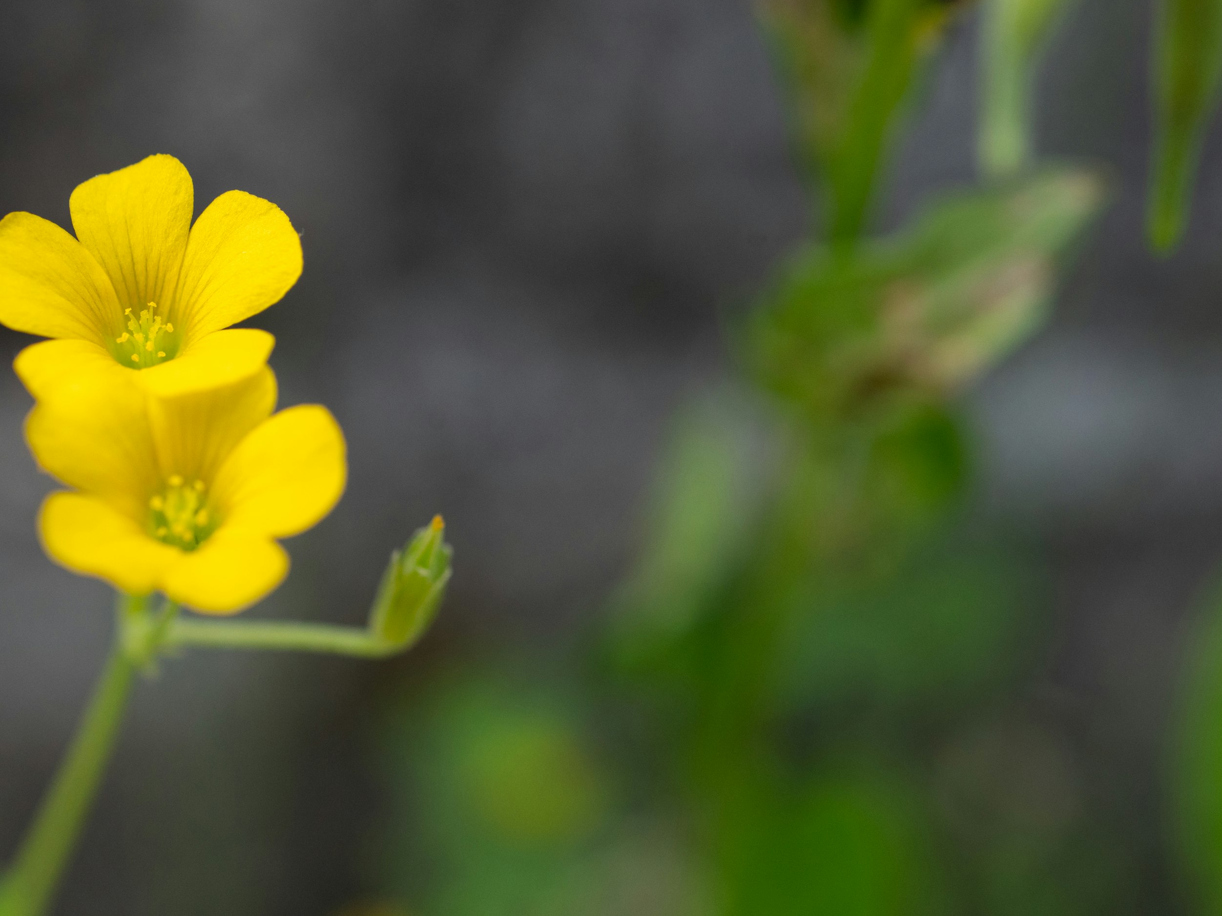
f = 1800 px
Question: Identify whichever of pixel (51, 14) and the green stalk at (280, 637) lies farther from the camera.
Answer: pixel (51, 14)

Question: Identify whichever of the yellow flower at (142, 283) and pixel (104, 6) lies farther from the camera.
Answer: pixel (104, 6)

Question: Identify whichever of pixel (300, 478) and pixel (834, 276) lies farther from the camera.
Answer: pixel (834, 276)

